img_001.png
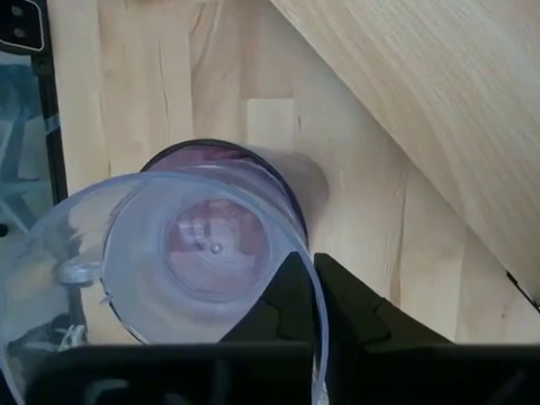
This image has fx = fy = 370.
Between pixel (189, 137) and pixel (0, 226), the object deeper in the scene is pixel (0, 226).
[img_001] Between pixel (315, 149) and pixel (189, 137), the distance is 12 centimetres.
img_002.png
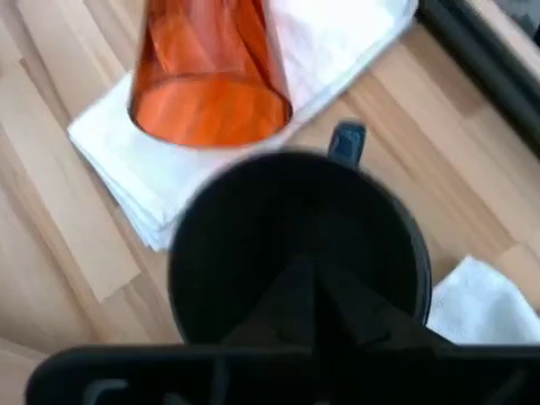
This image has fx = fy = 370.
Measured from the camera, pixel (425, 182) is 23 centimetres away.
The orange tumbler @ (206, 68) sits 17 centimetres from the camera.
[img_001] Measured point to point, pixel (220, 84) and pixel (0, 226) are 146 centimetres apart.
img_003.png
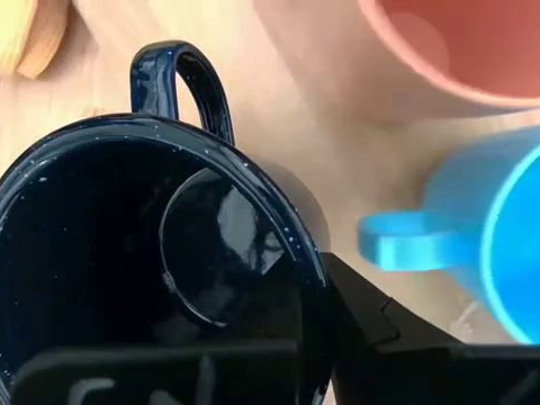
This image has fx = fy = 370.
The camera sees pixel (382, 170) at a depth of 21 centimetres.
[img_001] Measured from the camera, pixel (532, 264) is 23 centimetres away.
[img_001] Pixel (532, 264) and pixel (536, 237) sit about 2 centimetres from each other.
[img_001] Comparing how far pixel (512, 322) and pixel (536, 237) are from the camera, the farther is pixel (512, 322).
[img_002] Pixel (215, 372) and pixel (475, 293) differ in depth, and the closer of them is pixel (215, 372).
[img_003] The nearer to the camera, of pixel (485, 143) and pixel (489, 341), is pixel (485, 143).
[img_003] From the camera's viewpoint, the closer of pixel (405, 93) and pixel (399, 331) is pixel (399, 331).
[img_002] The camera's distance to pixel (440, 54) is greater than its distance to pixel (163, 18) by 4 centimetres.
